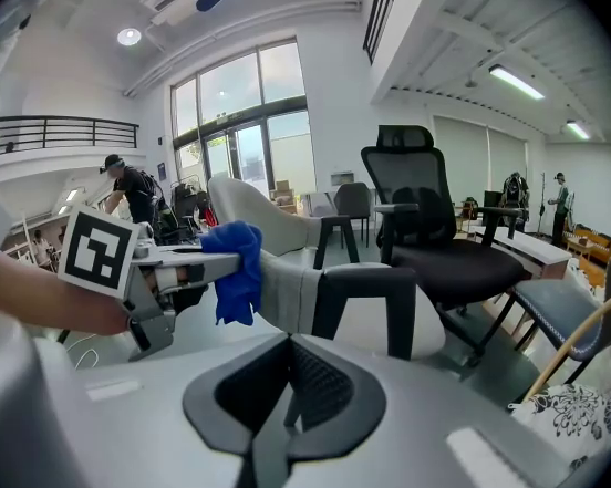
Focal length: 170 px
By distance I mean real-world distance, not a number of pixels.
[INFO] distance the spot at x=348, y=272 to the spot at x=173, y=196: 4.43 metres
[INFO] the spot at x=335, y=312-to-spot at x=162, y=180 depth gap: 3.00 metres
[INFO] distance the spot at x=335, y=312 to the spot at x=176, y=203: 3.22 metres
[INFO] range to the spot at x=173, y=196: 3.14 metres
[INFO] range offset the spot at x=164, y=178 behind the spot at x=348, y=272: 3.00 metres
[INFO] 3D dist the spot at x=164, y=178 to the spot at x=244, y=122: 2.40 metres
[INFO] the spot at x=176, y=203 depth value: 2.37 metres
